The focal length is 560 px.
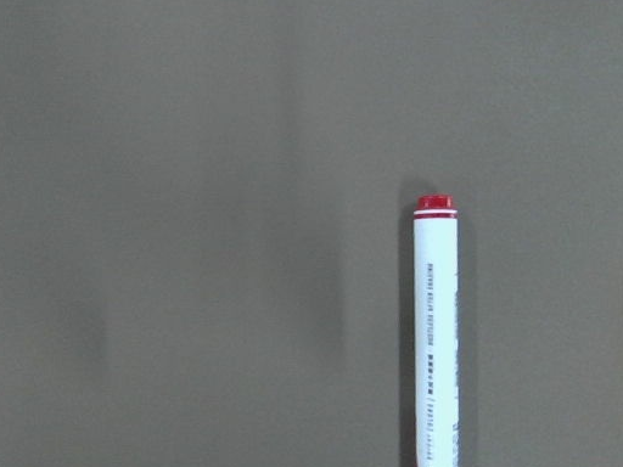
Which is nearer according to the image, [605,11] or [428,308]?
[428,308]

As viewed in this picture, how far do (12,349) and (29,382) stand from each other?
0.045 ft

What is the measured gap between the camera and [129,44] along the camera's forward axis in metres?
0.214

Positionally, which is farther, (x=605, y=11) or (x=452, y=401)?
(x=605, y=11)

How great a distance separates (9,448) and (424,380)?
0.154 metres

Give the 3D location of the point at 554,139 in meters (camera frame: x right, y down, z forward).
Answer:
(0.096, -0.037, 0.224)

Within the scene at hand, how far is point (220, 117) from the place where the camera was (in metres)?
0.216

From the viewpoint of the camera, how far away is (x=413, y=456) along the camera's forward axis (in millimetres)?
216

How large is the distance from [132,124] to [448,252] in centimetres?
12.8

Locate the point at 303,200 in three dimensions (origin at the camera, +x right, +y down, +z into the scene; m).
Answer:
(-0.003, -0.013, 0.217)

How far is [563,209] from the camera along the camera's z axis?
22.3 centimetres

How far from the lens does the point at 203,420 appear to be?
0.211m

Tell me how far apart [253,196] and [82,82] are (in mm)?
79

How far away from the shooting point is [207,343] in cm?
21.2

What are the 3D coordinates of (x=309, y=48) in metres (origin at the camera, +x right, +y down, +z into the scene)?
(-0.001, -0.072, 0.219)

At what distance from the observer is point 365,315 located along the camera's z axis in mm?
216

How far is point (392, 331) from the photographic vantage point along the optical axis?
0.712 feet

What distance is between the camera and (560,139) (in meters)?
0.224

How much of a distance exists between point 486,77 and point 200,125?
114 mm
